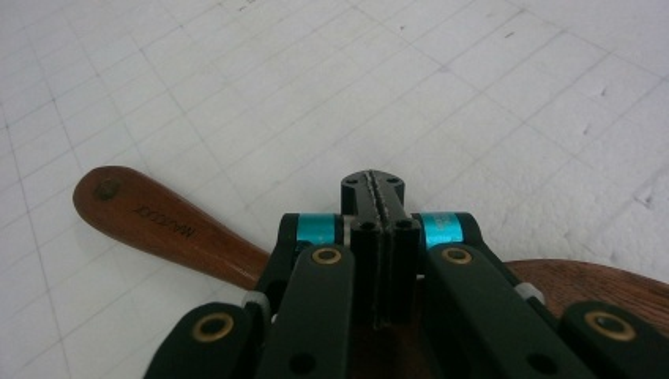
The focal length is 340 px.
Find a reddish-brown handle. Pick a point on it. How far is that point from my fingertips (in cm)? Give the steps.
Where the fingertips would meet: pixel (361, 209), depth ~ 11.2 cm
Reddish-brown handle: pixel (127, 204), depth ~ 11.3 cm
Forward = object depth - fingertip depth = 11.3 - 11.2 = 0.1 cm
Right of the fingertips ~ -7.8 cm
Down from the fingertips ~ -0.1 cm
Distance = sqrt(forward**2 + right**2 + down**2) = sqrt(0.1**2 + (-7.8)**2 + (-0.1)**2) = 7.8 cm
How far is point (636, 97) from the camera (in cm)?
11.7
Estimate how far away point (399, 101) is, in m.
0.132
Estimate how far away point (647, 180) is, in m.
0.103
